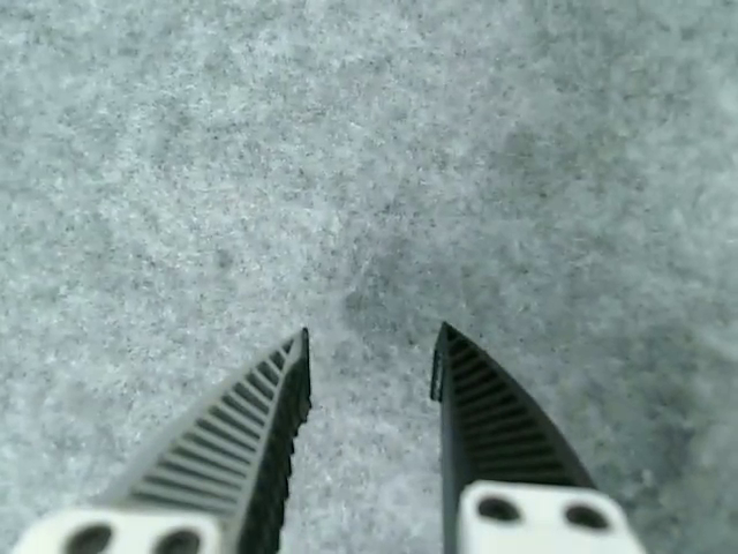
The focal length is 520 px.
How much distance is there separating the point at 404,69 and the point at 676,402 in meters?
0.130

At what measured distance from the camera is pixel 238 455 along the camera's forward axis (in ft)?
0.289

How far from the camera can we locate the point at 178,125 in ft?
0.522

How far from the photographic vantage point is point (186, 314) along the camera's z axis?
161mm

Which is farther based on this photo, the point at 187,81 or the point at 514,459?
the point at 187,81

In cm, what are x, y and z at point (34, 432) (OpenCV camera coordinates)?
(-10.3, 4.7, 16.2)

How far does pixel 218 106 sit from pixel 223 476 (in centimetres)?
11.5

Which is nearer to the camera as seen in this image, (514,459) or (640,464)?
(514,459)

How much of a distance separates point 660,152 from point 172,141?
0.483 ft

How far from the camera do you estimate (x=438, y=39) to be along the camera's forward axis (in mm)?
158

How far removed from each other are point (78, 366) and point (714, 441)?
0.640 ft

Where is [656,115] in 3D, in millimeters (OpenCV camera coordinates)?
(87, -49, 156)

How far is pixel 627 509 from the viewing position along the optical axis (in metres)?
0.157

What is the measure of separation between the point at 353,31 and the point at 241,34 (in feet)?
0.111

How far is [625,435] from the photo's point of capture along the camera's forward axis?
0.158 meters

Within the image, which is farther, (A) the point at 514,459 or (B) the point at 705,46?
(B) the point at 705,46

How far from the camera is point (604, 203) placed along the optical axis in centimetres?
15.8

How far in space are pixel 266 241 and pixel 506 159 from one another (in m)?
0.077

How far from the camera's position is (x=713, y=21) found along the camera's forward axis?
0.154 meters

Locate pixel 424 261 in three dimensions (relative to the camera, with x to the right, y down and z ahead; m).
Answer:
(0.018, -0.006, 0.159)

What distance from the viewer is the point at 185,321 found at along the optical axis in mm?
161
